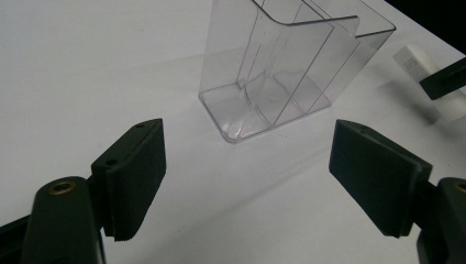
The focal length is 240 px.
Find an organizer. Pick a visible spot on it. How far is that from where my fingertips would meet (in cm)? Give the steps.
Where the fingertips would meet: at (254, 136), depth ≈ 11.2 cm
Organizer: at (290, 47), depth ≈ 12.3 cm
Forward = object depth - fingertip depth = 12.3 - 11.2 = 1.1 cm
Right of the fingertips ≈ 2.0 cm
Down from the fingertips ≈ -4.5 cm
Distance = √(forward² + right² + down²) = √(1.1² + 2.0² + (-4.5)²) = 5.0 cm
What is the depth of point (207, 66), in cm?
18.0
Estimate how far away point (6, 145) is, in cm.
14.9
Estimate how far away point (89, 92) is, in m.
0.186
